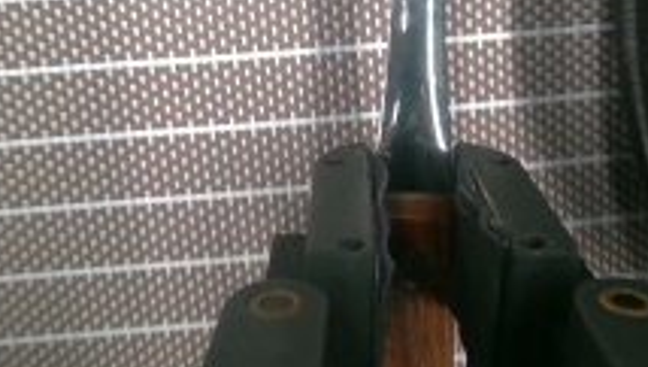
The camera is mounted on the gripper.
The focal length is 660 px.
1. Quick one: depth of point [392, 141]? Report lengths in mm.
97 millimeters
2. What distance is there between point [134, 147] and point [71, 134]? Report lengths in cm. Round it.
1 centimeter
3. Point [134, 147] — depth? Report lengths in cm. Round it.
13 centimeters
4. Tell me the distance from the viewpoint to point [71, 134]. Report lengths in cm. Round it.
12 centimeters
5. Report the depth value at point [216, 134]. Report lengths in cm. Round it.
13 centimeters
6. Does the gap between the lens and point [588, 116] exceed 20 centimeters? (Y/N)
N
